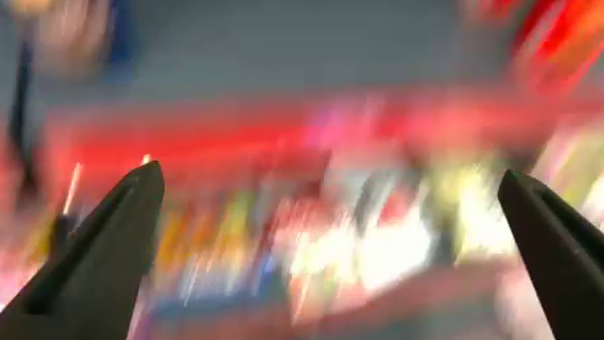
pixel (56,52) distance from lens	9.1 inches
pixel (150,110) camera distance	10.6 inches
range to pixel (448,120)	12.8 inches
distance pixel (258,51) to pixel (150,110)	3.9 inches
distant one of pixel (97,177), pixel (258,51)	pixel (258,51)
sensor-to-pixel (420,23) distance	15.9 inches
